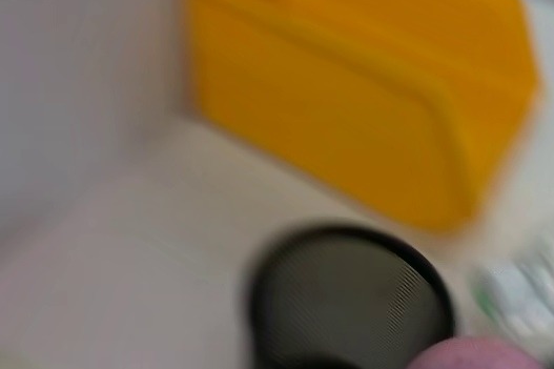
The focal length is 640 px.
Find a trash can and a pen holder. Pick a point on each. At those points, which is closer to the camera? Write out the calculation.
Trash can: at (357, 117), depth: about 38.9 cm
Pen holder: at (353, 307), depth: about 29.0 cm
Compare the depths: 29.0 < 38.9
Closer to the camera: pen holder
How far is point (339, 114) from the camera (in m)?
0.395
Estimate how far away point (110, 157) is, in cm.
41.5
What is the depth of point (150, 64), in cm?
41.2
